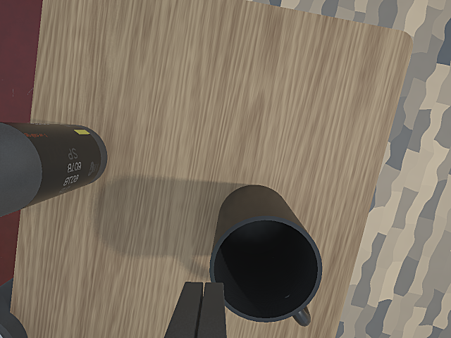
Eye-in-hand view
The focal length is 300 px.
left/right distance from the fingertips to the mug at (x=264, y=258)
right: 4.8 centimetres
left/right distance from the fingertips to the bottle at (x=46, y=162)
left: 11.3 centimetres
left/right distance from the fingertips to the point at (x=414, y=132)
right: 19.4 centimetres
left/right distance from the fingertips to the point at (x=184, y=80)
left: 3.0 centimetres
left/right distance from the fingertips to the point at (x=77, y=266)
left: 14.9 centimetres
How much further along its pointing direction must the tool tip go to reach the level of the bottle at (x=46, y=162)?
6.2 centimetres
